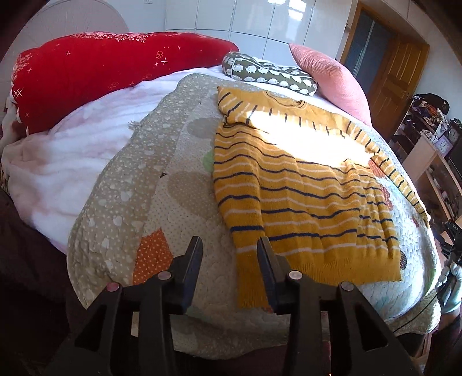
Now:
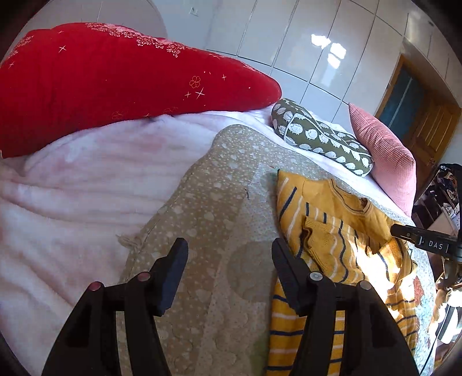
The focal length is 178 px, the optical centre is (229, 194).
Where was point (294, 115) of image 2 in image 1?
[234, 59]
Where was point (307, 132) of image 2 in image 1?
[247, 68]
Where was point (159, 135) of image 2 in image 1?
[142, 91]
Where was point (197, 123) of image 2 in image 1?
[166, 79]
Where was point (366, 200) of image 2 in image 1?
[300, 101]
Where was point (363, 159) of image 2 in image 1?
[304, 80]
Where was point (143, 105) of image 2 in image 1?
[128, 76]
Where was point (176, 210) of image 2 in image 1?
[158, 112]
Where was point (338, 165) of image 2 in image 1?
[283, 88]
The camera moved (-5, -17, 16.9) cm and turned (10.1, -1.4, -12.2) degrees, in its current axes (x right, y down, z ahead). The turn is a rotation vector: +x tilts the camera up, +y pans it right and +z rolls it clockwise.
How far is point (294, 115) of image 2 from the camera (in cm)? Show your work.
In image 1: (234, 59)
Lens distortion: too large to triangulate
Estimated depth ≈ 43.5 cm
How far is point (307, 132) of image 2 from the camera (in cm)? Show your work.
In image 1: (247, 68)
Lens distortion: too large to triangulate
Estimated depth ≈ 44.6 cm
